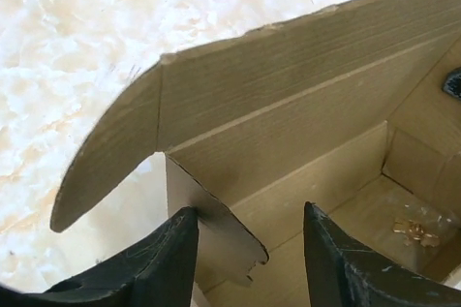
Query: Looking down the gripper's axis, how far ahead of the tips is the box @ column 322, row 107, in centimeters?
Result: 5.2 centimeters ahead.
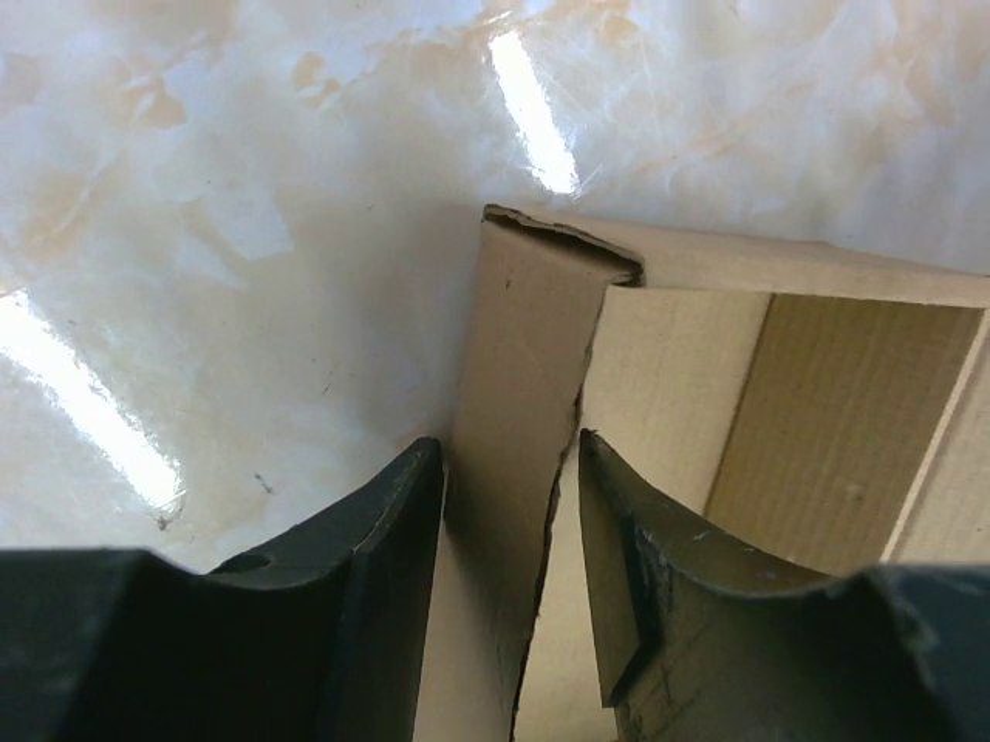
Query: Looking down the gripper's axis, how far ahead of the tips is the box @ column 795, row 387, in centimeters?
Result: 2.3 centimeters ahead.
